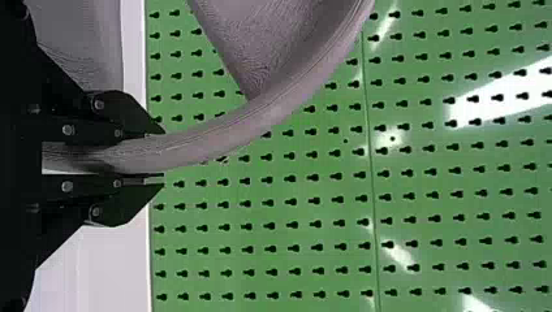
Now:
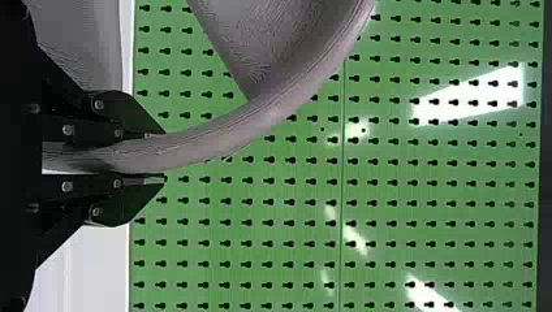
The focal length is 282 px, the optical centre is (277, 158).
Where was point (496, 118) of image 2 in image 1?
out of view
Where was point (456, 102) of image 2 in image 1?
[500, 97]
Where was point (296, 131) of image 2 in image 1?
[316, 146]
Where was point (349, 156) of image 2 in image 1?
[379, 169]
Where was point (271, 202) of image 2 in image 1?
[295, 225]
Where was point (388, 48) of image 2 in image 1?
[412, 46]
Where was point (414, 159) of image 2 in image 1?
[456, 166]
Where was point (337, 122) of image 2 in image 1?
[362, 132]
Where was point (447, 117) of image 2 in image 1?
[491, 115]
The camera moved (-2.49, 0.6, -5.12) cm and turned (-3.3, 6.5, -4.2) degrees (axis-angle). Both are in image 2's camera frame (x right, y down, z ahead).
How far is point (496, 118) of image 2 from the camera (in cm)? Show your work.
Match in image 1: out of view, so can't triangulate
Estimated depth ~ 68.8 cm
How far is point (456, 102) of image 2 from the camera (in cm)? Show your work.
Match in image 1: (500, 97)
Lens distortion: small
Without the rotation = (500, 97) rotated by (3.3, -6.5, 4.2) degrees = (458, 100)
Shift in x = 458 - 456 = 2 px, too small to triangulate
Estimated depth ~ 68.5 cm
